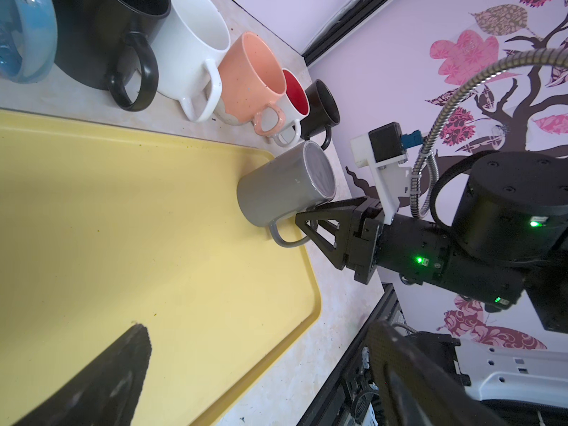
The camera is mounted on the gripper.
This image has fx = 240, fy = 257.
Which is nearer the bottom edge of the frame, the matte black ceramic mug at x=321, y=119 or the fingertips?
The fingertips are nearer the bottom of the frame than the matte black ceramic mug at x=321, y=119.
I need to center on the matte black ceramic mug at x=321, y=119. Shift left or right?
I'd say right.
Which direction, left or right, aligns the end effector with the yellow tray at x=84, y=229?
Left!
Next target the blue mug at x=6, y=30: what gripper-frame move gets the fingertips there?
The fingertips need to go 17.6 centimetres left, 11.5 centimetres up and 14.3 centimetres forward.
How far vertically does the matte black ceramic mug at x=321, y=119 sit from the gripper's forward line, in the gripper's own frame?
A correction of 2.1 centimetres up.
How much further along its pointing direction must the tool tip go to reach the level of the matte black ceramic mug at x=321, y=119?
I'd say 39.5 centimetres.
